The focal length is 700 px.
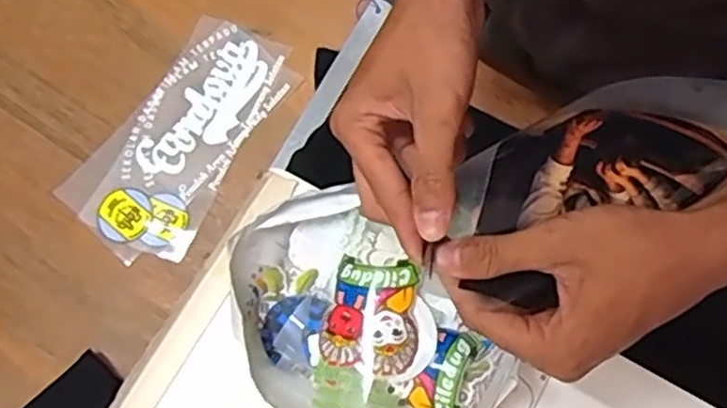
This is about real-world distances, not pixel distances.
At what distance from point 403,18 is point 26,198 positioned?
0.532 metres

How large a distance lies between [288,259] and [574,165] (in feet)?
0.729

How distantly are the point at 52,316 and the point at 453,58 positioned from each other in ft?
1.749

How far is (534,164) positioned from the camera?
0.368 m

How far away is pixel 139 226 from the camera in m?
0.706

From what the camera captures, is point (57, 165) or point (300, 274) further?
point (57, 165)

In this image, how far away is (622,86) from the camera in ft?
1.335

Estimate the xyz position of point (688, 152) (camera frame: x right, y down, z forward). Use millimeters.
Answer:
(183, -29, 376)

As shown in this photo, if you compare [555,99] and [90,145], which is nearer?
[555,99]

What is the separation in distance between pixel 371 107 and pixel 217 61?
0.428 m

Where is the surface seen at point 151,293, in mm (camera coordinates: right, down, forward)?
(-200, 85, 696)

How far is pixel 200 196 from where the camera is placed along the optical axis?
2.322 feet

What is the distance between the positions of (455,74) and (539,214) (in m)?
0.087

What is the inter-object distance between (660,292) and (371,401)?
0.214 meters

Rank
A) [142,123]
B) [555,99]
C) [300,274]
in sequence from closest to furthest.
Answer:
[300,274] → [555,99] → [142,123]

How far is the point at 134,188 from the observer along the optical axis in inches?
28.17

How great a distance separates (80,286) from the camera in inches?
27.85

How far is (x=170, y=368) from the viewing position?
0.505 metres

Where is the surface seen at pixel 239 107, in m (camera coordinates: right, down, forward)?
(-0.126, -0.100, 0.727)

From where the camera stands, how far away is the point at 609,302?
12.46 inches

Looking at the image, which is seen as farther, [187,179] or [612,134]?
[187,179]

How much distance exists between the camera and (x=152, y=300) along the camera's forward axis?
2.278ft

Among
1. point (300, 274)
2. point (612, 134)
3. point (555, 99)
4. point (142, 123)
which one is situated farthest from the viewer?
point (142, 123)
